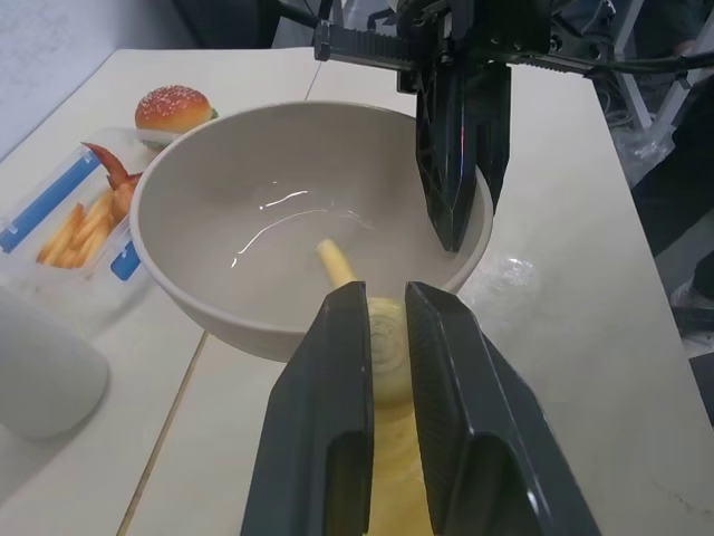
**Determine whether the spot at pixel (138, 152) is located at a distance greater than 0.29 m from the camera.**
Yes

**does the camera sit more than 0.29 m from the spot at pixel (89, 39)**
Yes

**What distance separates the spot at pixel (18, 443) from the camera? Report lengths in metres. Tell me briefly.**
0.302 m or so.

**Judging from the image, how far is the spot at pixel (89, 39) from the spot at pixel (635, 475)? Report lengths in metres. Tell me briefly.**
Around 0.893 m, point to point.

